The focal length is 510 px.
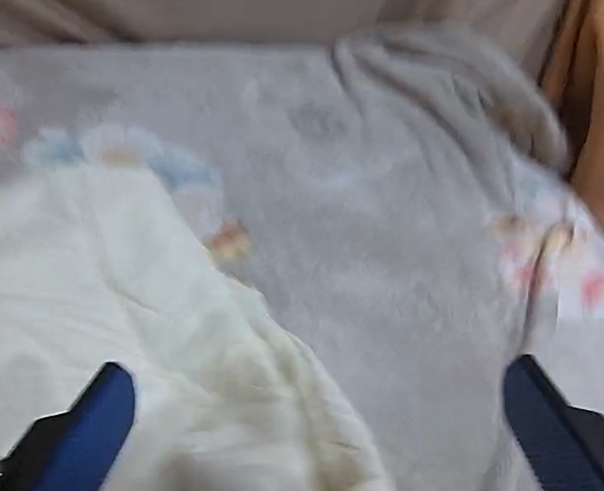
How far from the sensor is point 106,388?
0.101 metres

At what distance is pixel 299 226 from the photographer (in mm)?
445

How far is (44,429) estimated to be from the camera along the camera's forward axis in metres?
0.084

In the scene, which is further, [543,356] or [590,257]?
[590,257]

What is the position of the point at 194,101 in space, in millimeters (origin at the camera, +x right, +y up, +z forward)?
(-115, 151, 514)

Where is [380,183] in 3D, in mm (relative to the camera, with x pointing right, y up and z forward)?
(81, 64, 519)

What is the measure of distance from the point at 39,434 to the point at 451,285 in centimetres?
41.6

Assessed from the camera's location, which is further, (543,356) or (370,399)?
(543,356)

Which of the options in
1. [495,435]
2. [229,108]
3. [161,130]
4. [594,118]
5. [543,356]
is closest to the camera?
[495,435]

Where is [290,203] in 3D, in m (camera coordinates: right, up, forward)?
(-0.011, 0.038, 0.462)

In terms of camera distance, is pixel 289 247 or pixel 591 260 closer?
pixel 289 247

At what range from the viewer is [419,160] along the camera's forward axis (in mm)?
556

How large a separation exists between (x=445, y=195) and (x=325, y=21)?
28.7 cm

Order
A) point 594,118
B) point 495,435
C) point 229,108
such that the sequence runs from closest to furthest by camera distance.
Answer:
point 495,435, point 229,108, point 594,118

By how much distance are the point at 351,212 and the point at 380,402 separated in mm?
200

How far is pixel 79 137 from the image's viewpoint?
0.412 meters

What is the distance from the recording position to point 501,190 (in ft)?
1.876

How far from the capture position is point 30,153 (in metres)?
0.382

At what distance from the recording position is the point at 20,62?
0.456m

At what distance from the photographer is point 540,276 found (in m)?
0.483

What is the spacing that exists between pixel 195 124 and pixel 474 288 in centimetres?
31.6

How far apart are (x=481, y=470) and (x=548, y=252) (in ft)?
0.971

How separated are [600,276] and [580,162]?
23.0 cm
